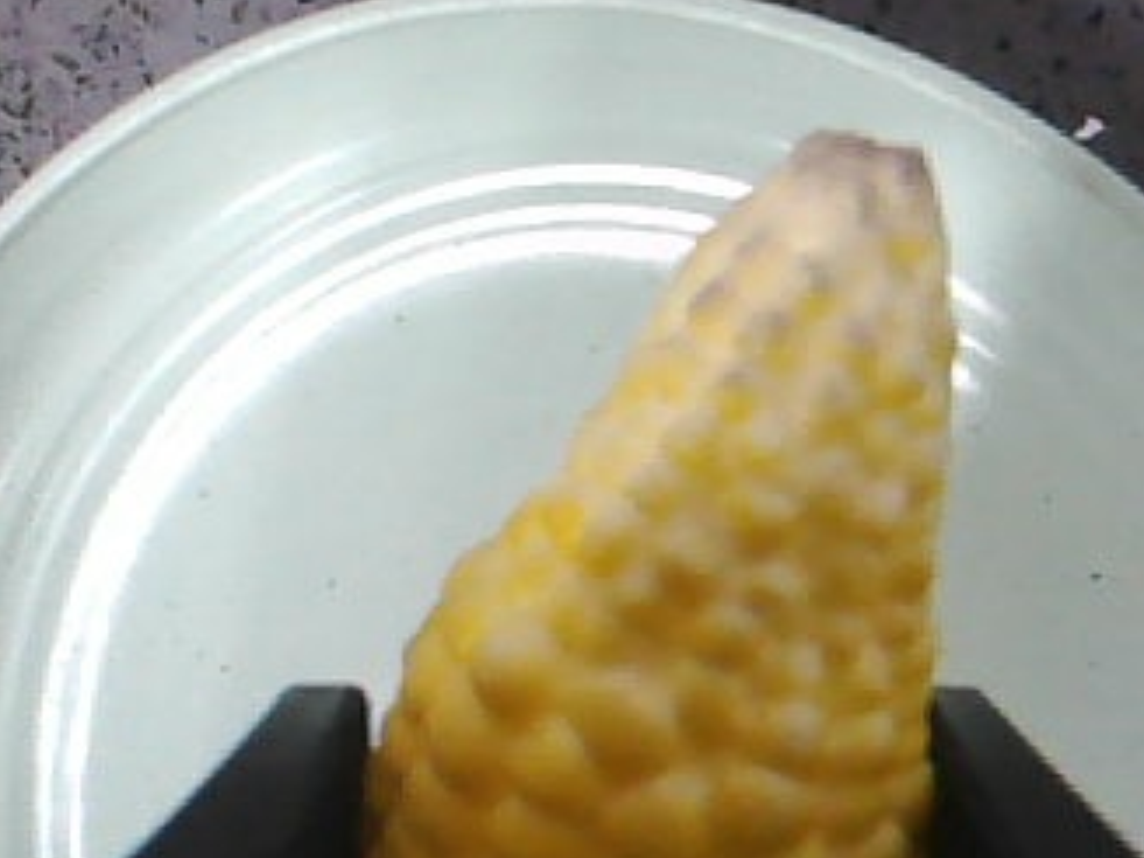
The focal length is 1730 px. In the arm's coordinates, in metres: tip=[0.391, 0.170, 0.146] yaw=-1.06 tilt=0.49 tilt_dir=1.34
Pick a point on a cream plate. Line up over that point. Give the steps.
Cream plate: pixel (169, 464)
Where the gripper would land: (644, 816)
Gap right in the image ~ -0.084 m
Gap up in the image ~ 0.015 m
Image right, in the arm's axes = (cos(yaw), sin(yaw)) = (cos(-1.06), sin(-1.06)) = (0.489, -0.872)
Image up, in the arm's axes = (-sin(yaw), cos(yaw)) = (0.872, 0.489)
Move = gap right * image right + gap up * image up = -0.084 * (0.489, -0.872) + 0.015 * (0.872, 0.489) = (-0.028, 0.081) m
Target = tip + move = (0.391, 0.170) + (-0.028, 0.081) = (0.363, 0.251) m
Distance to move = sqrt((-0.028)**2 + 0.081**2) = 0.086 m
Lined up before moving (within 0.02 m)? 0.086 >= 0.02, so no
